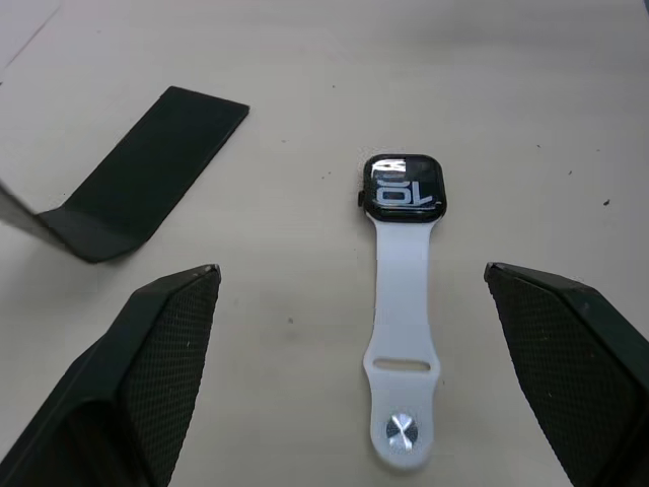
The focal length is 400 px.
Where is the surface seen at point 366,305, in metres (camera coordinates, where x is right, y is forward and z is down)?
(0.017, 0.160, 0.025)

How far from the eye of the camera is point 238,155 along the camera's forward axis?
21.4 centimetres

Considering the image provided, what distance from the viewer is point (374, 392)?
142mm

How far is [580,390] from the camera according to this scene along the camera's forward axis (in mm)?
66

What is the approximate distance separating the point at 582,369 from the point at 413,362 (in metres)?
0.08

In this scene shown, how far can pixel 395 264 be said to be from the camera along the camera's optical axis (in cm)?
16.7

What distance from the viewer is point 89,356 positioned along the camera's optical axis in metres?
0.06

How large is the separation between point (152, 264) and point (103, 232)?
3.2 cm

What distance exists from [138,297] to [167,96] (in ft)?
0.69

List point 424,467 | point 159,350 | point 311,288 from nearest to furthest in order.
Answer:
point 159,350 → point 424,467 → point 311,288

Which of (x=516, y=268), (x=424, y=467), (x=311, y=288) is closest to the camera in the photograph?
(x=516, y=268)

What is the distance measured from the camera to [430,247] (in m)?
0.17

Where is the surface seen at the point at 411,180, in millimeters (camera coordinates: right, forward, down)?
(40, 184, -29)

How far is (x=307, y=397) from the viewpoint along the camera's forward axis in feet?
0.47

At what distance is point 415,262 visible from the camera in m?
0.17

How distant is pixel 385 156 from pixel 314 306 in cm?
8.3

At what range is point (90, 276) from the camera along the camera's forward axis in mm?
183

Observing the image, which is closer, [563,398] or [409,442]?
[563,398]

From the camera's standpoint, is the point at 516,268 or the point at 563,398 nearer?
the point at 563,398

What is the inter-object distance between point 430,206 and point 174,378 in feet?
0.43

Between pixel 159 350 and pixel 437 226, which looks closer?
pixel 159 350

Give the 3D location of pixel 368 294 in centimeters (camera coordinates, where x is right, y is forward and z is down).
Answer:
(1.8, 16.2, 2.1)

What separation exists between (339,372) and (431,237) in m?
0.07
